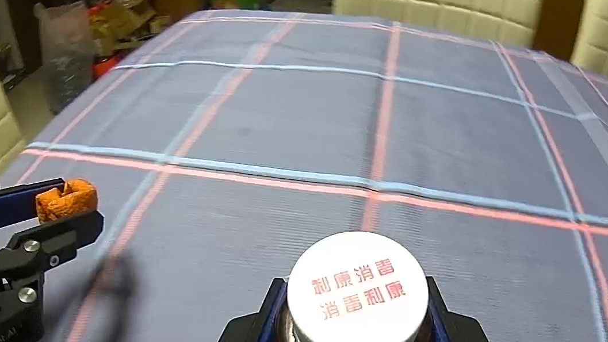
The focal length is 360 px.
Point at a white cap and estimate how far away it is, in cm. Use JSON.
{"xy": [355, 288], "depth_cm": 7.2}
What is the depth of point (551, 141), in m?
0.298
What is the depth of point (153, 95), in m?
0.310
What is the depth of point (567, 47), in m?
1.560
